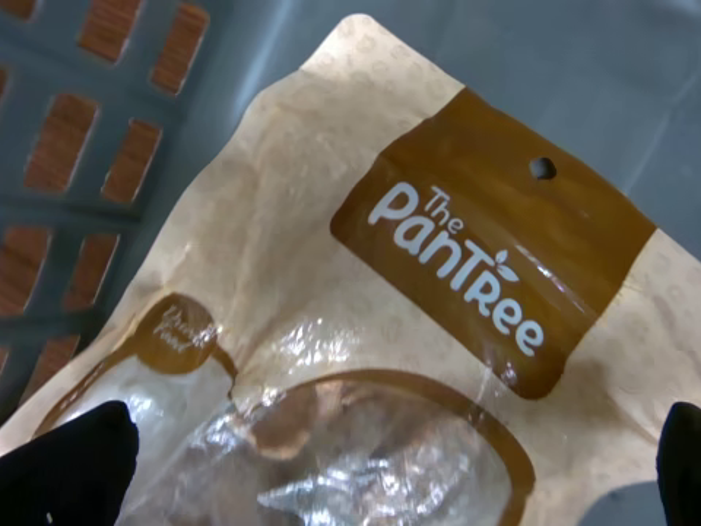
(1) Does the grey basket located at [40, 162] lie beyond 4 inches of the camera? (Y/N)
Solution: Y.
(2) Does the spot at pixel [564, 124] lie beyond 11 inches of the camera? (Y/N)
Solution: N.
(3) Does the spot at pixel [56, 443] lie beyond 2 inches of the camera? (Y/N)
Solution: Y.
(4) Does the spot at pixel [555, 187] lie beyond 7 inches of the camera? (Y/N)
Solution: N.
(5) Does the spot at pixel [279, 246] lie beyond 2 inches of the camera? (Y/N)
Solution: Y.
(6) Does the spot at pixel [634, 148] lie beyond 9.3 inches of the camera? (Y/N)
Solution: N.
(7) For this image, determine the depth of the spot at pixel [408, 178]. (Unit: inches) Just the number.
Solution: 4.9
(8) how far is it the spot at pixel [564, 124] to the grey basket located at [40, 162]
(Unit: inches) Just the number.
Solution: 5.6
